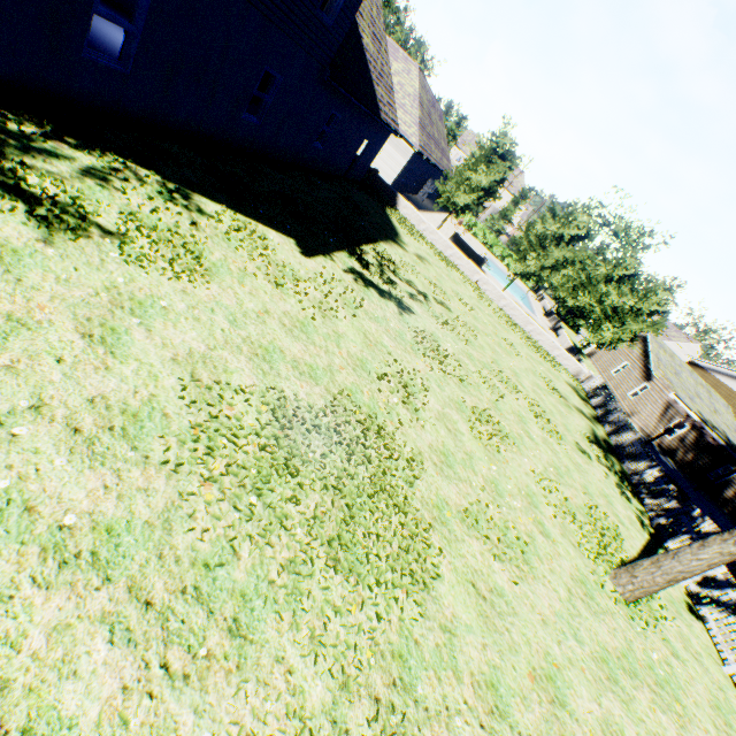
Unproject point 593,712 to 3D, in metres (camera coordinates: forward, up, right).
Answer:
(5.46, -5.11, 3.36)

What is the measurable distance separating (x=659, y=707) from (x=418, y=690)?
19.2 feet

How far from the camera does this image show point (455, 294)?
62.1ft

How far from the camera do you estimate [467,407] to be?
1009cm

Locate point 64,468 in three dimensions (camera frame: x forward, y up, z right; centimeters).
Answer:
(333, -91, -274)

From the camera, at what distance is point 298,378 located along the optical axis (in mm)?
6293

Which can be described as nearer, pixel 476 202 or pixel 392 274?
pixel 392 274

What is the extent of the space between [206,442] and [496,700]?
15.7 ft

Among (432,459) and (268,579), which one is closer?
(268,579)

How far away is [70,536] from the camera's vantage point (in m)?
3.04

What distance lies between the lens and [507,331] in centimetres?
2117

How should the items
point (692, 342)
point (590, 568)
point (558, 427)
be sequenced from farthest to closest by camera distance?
point (692, 342) → point (558, 427) → point (590, 568)

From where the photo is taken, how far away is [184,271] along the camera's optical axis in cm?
621

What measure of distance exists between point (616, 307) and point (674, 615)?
793 inches

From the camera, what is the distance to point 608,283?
32.2 m

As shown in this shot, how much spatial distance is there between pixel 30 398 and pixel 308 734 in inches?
156

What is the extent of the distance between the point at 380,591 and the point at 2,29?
10.3 m

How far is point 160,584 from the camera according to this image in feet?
10.5

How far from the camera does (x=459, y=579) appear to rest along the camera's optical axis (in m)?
5.54

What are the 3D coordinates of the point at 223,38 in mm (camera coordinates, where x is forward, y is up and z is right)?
(9078, 8128, -3560)

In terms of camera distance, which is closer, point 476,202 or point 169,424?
point 169,424

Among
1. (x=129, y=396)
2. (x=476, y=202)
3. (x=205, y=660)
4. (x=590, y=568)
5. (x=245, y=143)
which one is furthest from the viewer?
(x=476, y=202)

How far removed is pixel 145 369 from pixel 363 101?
16.8 meters
